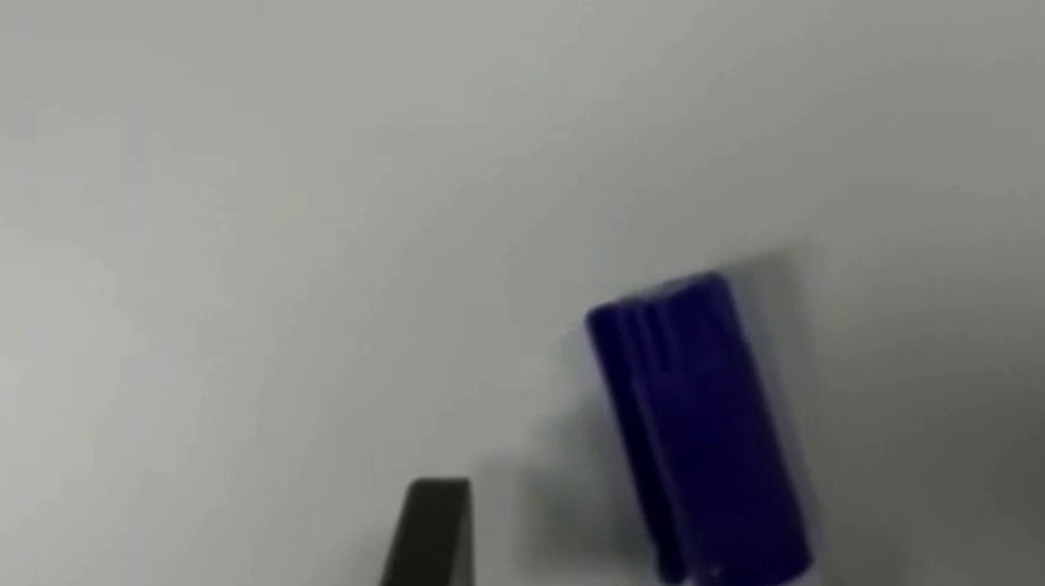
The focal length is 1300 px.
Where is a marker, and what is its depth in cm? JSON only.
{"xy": [724, 517], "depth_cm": 15.4}
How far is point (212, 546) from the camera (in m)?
0.18
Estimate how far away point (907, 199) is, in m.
0.16
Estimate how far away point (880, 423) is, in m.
0.16
